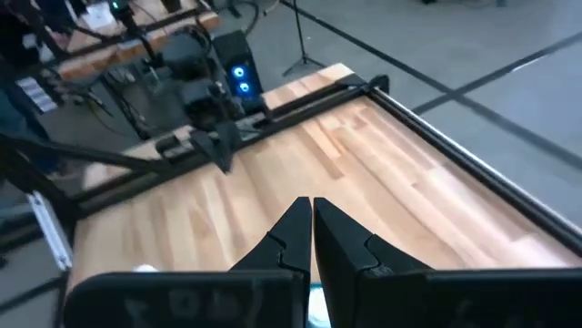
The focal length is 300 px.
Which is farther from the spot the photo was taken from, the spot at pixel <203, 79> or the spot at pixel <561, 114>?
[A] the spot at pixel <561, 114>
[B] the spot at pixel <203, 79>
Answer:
A
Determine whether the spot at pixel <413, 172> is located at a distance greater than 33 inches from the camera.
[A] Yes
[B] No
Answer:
B
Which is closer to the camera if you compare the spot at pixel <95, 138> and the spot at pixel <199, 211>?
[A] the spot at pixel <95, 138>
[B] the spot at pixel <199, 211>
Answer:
B
